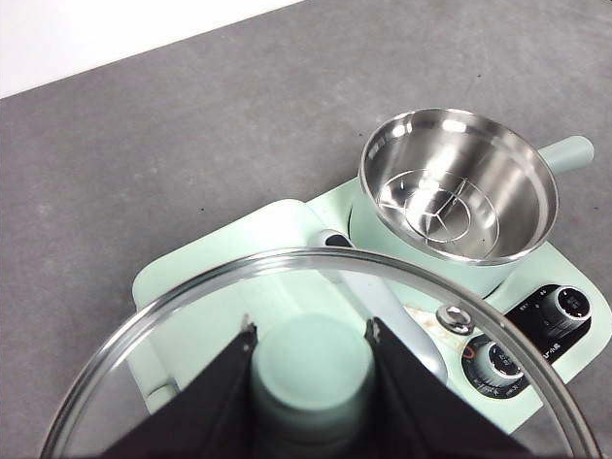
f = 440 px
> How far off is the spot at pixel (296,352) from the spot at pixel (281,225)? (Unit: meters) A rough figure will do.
0.28 meters
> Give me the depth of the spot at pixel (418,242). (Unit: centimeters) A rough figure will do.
31 centimeters
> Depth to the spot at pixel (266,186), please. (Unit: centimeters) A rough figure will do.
52 centimeters
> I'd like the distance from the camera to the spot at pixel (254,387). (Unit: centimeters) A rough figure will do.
9 centimeters
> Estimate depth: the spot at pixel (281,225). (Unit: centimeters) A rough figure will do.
38 centimeters
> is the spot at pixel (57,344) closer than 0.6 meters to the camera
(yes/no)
yes
